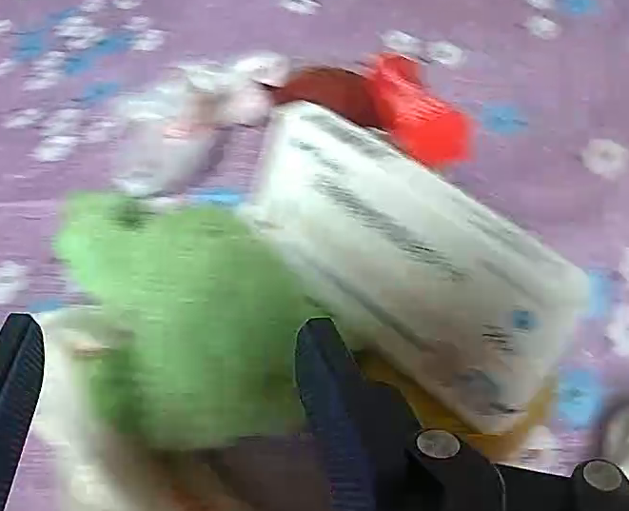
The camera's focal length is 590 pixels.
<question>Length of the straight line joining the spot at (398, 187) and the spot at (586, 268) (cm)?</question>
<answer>The distance separating the spot at (398, 187) and the spot at (586, 268) is roughly 11.4 cm.</answer>
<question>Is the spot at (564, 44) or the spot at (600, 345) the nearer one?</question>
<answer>Out of the spot at (564, 44) and the spot at (600, 345), closest to the camera is the spot at (600, 345).</answer>
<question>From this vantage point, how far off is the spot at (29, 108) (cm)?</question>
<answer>Measured from the camera, the spot at (29, 108) is 33.2 cm away.</answer>
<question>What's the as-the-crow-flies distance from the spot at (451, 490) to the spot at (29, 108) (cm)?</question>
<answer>The Euclidean distance from the spot at (451, 490) to the spot at (29, 108) measures 35.0 cm.</answer>
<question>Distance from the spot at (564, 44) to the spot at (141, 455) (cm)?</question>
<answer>Measured point to point, the spot at (141, 455) and the spot at (564, 44) are 30.6 cm apart.</answer>
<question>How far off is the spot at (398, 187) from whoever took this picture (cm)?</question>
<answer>The distance from the camera to the spot at (398, 187) is 16.3 cm.</answer>
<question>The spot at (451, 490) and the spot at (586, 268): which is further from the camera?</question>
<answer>Between the spot at (451, 490) and the spot at (586, 268), the object deeper in the scene is the spot at (586, 268).</answer>
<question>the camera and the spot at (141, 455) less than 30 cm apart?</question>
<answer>Yep</answer>
